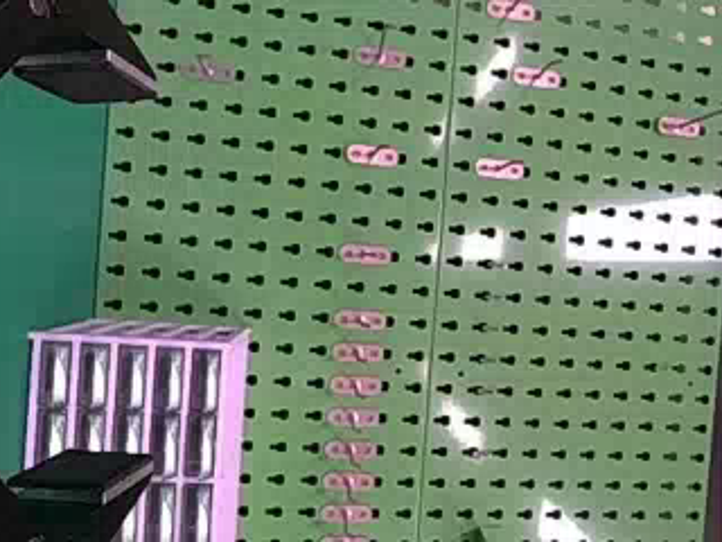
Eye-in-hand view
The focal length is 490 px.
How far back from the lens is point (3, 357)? Looks like 52.7 cm.
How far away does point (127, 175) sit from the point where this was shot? Looks like 71.6 cm.
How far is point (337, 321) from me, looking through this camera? The camera is 73.6 cm from point (337, 321).
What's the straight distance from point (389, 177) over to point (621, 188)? Just about 37.9 cm.
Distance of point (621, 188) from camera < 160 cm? Yep
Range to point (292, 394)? About 73.6 cm from the camera.
